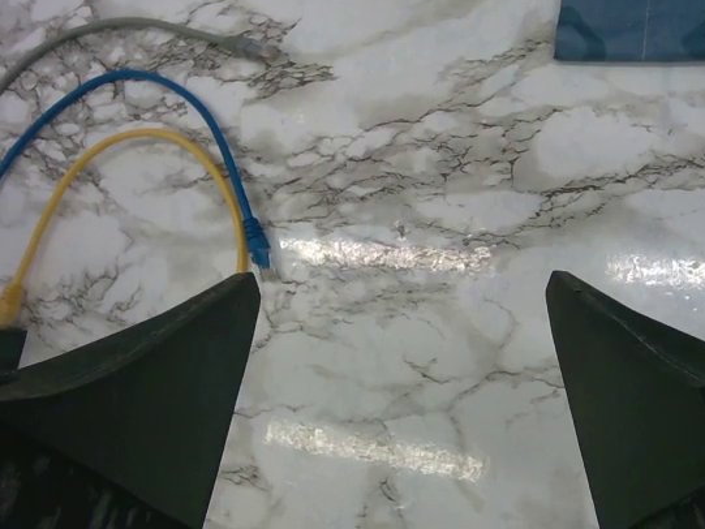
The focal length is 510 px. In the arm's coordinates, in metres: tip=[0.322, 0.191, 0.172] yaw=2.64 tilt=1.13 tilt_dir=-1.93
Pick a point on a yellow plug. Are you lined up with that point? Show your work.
Yellow plug: at (13, 295)
Spot straight below the gripper: (488, 312)
Offset right in the picture ≈ -0.361 m
Offset up in the picture ≈ 0.020 m
Picture right, in the arm's axes = (cos(yaw), sin(yaw)) = (cos(2.64), sin(2.64)) = (-0.877, 0.481)
Picture up, in the arm's axes = (-sin(yaw), cos(yaw)) = (-0.481, -0.877)
Move = offset right × picture right + offset up × picture up = -0.361 × (-0.877, 0.481) + 0.020 × (-0.481, -0.877) = (0.307, -0.191) m
New position = tip + move = (0.322, 0.191) + (0.307, -0.191) = (0.629, 0.000) m
Length of the move = √(0.307² + (-0.191)²) = 0.362 m
Lined up (within 0.02 m)? 0.362 ≥ 0.02, so no
